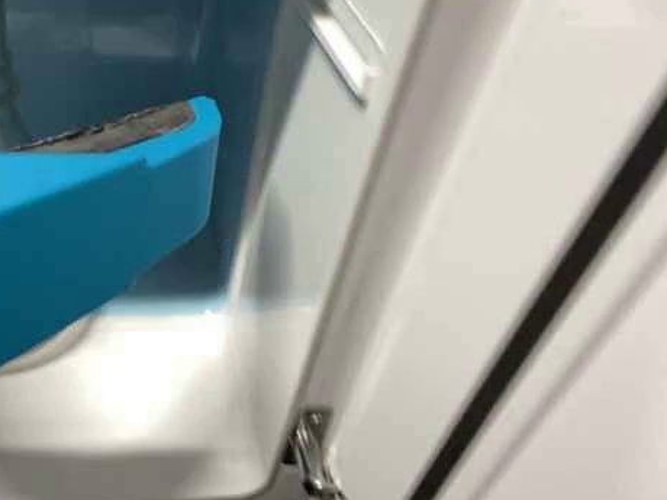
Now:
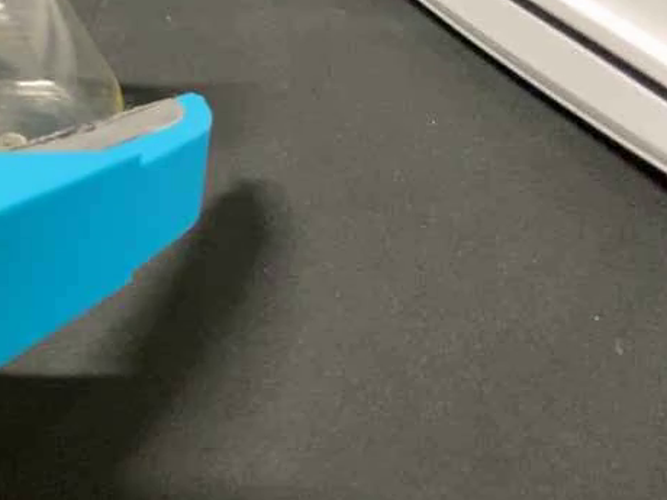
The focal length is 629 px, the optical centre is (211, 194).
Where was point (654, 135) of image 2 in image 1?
out of view
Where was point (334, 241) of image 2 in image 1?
out of view
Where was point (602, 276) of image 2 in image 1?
out of view
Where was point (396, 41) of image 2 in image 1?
out of view
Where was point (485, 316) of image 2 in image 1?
out of view
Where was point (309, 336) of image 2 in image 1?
out of view
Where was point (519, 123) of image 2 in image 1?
out of view
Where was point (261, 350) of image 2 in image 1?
out of view
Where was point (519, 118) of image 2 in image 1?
out of view
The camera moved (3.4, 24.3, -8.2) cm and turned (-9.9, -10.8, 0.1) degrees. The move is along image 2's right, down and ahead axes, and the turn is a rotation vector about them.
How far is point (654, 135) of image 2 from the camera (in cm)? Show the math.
Same point in image 1: out of view, so can't triangulate
Depth ≈ 18.1 cm
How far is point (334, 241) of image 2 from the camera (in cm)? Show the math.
Same point in image 1: out of view, so can't triangulate
Depth ≈ 18.7 cm
